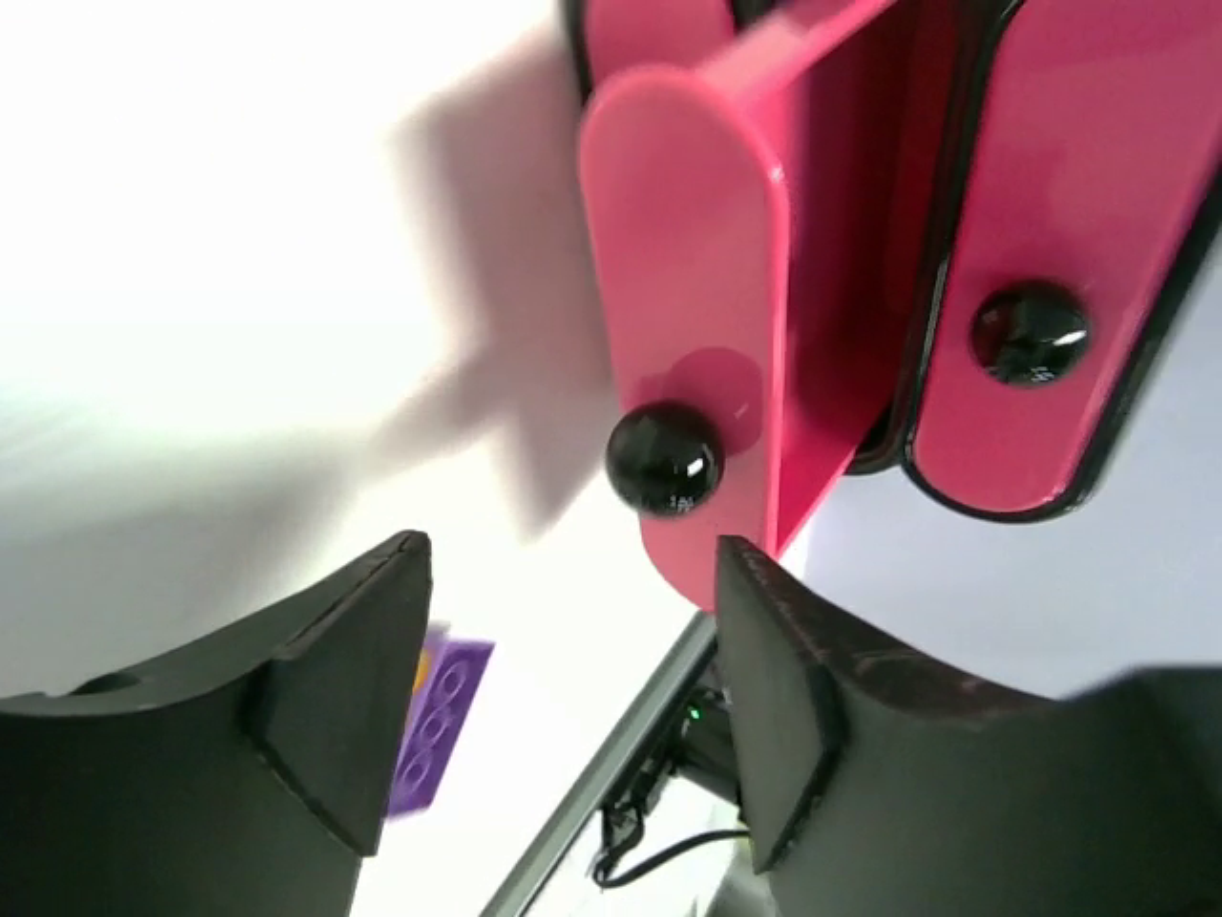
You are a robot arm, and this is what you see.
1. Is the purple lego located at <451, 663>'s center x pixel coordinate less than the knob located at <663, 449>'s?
yes
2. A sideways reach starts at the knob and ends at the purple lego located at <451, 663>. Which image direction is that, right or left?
left
